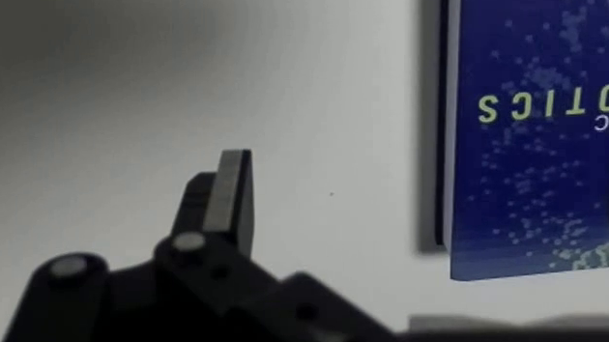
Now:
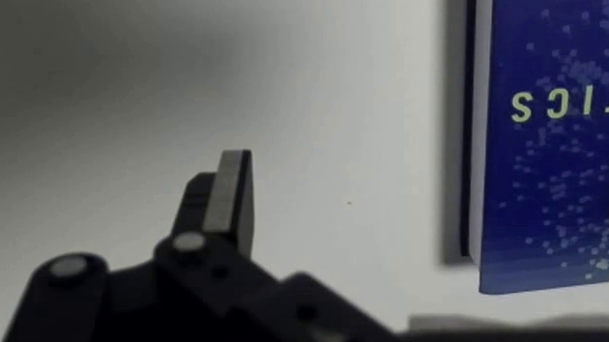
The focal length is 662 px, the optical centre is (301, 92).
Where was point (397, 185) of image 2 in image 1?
[376, 178]
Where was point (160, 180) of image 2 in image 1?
[150, 167]
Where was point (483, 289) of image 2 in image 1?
[454, 275]
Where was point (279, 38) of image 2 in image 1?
[266, 41]
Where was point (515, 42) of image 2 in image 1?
[481, 49]
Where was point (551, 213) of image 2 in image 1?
[516, 207]
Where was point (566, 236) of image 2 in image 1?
[531, 227]
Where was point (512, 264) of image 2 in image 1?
[481, 252]
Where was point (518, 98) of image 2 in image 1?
[484, 100]
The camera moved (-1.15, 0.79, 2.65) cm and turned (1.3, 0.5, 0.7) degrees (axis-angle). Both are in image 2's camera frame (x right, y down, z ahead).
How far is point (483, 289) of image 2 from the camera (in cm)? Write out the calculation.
In image 1: (454, 275)
Lens distortion: small
Without the rotation = (454, 275) rotated by (-1.3, -0.5, -0.7) degrees = (451, 289)
Disparity in x = 451 - 483 = -32 px
Pixels from centre = 451 - 301 = 150 px
Depth = (focal length · move right - pixels from centre · move ahead) / disparity = (662 · (-1.15) - 150 · 2.65) / (-32) = (-761.3 - 397.5) / (-32) = -1158.8 / (-32) = 36.2 cm
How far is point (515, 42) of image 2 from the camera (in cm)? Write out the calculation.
In image 1: (481, 49)
Lens distortion: small
Without the rotation = (481, 49) rotated by (-1.3, -0.5, -0.7) degrees = (474, 62)
Disparity in x = 474 - 515 = -41 px
Pixels from centre = 474 - 301 = 173 px
Depth = (focal length · move right - pixels from centre · move ahead) / disparity = (662 · (-1.15) - 173 · 2.65) / (-41) = (-761.3 - 458.45) / (-41) = -1219.75 / (-41) = 29.8 cm
